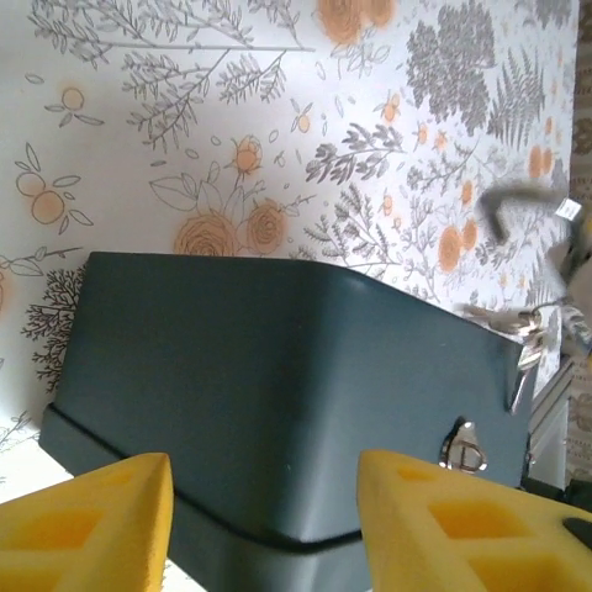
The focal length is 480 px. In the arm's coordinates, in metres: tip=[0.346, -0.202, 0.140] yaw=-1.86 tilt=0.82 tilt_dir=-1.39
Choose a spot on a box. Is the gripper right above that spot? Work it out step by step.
Box: at (276, 395)
Where the gripper would land: (36, 362)
Error right in the picture ≈ 0.012 m
Error up in the picture ≈ 0.011 m (measured in the arm's xy plane; from this camera angle, the point appears below the landing spot)
Picture right, in the arm's axes = (cos(yaw), sin(yaw)) = (cos(-1.86), sin(-1.86)) = (-0.285, -0.958)
Picture up, in the arm's axes = (-sin(yaw), cos(yaw)) = (0.958, -0.285)
Move = error right × picture right + error up × picture up = 0.012 × (-0.285, -0.958) + 0.011 × (0.958, -0.285) = (0.007, -0.015) m
Target = tip + move = (0.346, -0.202) + (0.007, -0.015) = (0.353, -0.217) m
Length of the move = √(0.007² + (-0.015)²) = 0.017 m
Lined up (within 0.02 m)? 0.017 < 0.02, so yes
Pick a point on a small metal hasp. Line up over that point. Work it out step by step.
Small metal hasp: at (464, 447)
Where the gripper would land: (36, 362)
Error right in the picture ≈ 0.084 m
Error up in the picture ≈ -0.021 m
Picture right, in the arm's axes = (cos(yaw), sin(yaw)) = (cos(-1.86), sin(-1.86)) = (-0.285, -0.958)
Picture up, in the arm's axes = (-sin(yaw), cos(yaw)) = (0.958, -0.285)
Move = error right × picture right + error up × picture up = 0.084 × (-0.285, -0.958) + (-0.021) × (0.958, -0.285) = (-0.044, -0.074) m
Target = tip + move = (0.346, -0.202) + (-0.044, -0.074) = (0.302, -0.276) m
Length of the move = √((-0.044)² + (-0.074)²) = 0.086 m
Already lined up (within 0.02 m)? 0.086 ≥ 0.02, so no
